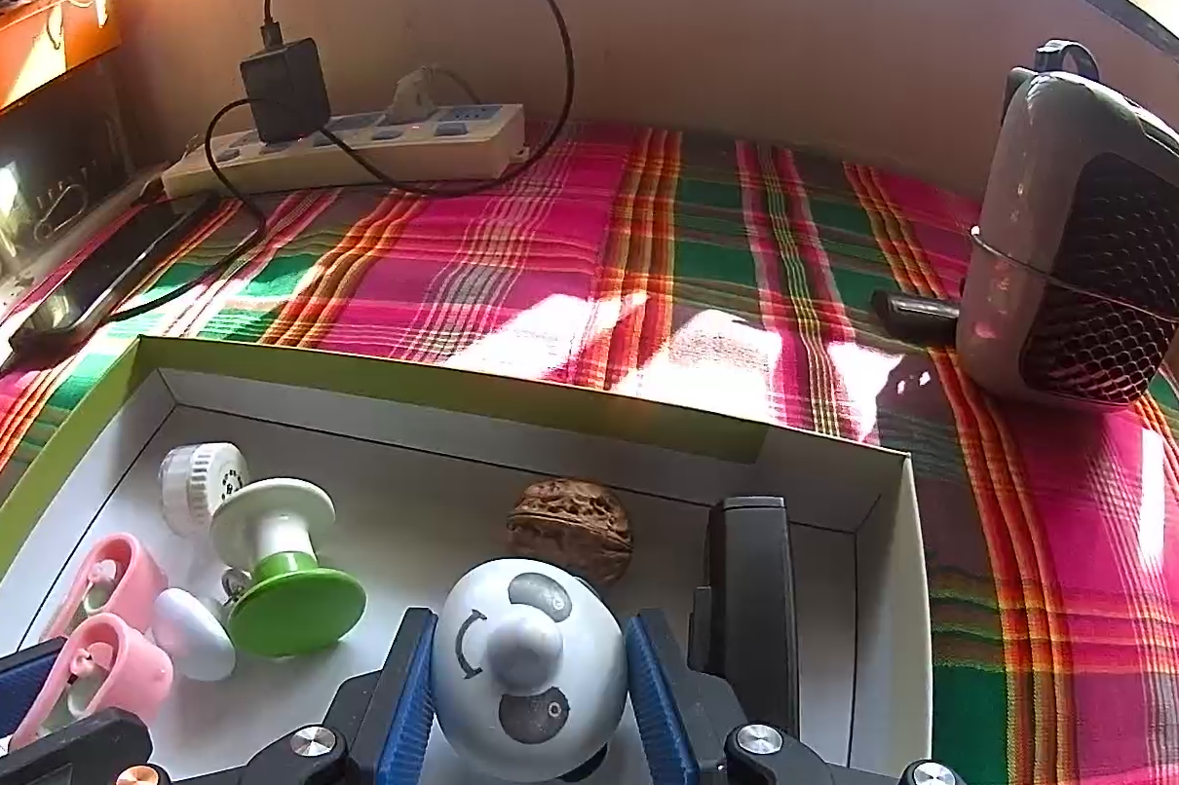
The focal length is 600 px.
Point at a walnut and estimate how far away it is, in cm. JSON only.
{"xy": [572, 525], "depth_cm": 13.1}
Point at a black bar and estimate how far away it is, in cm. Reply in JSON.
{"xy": [747, 593], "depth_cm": 11.5}
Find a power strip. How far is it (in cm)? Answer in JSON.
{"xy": [358, 145], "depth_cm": 30.6}
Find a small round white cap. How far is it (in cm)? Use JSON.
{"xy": [202, 481], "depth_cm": 14.3}
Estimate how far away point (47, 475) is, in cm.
14.6
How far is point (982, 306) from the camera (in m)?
0.167
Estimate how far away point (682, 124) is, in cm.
36.0
